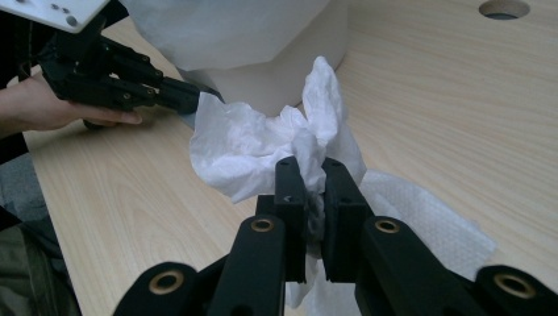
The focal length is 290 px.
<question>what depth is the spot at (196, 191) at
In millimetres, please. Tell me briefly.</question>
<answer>Estimated at 263 millimetres.</answer>
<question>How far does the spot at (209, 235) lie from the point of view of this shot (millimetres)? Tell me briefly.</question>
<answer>It's roughly 232 millimetres from the lens.</answer>
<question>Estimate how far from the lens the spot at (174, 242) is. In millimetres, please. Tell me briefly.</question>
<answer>It's 235 millimetres away.</answer>
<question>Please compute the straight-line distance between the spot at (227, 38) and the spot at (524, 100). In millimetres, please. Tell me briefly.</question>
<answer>The distance is about 258 millimetres.</answer>
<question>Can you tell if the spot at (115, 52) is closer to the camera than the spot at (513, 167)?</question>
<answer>no</answer>
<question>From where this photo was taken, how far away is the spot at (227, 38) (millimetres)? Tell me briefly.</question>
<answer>Roughly 205 millimetres from the viewpoint.</answer>
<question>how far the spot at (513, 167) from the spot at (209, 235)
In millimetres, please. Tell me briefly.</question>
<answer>Estimated: 240 millimetres.</answer>
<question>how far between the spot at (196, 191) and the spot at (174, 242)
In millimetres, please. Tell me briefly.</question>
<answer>I get 49 millimetres.</answer>
